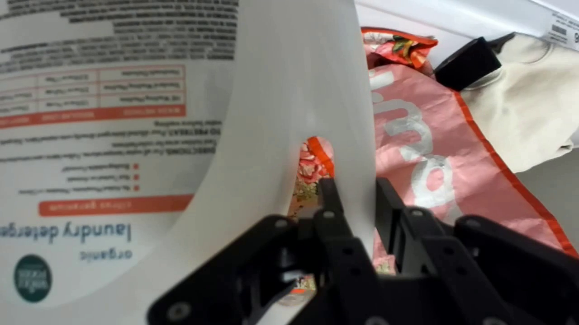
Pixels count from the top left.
1. In this image, is the spot at pixel <152, 123> over 21 centimetres away from the camera?
no
2. Depth to the jug at <271, 81>, please. I need it in centimetres. Reply in plain English.
Estimated at 13.7 centimetres.
3. Which sits closer to the camera, the spot at pixel <289, 108> or the spot at pixel <92, 170>, in this frame? Reply in plain English.
The spot at pixel <92, 170>.
4. From where the camera is, is the spot at pixel <325, 243> the more distant one compared to the spot at pixel <241, 206>?
no
5. Camera distance of the spot at pixel <88, 187> (centimetres)? Reply in plain English.
Close to 11.6 centimetres.
6. Checking: how far is the spot at pixel <211, 233> from my camera right now (centimetres)? Reply in plain English.
The camera is 12.3 centimetres from the spot at pixel <211, 233>.
7. The jug at <271, 81> and the spot at pixel <92, 170>: distance (centimetres)? Reply in plain English.
Estimated: 7.4 centimetres.
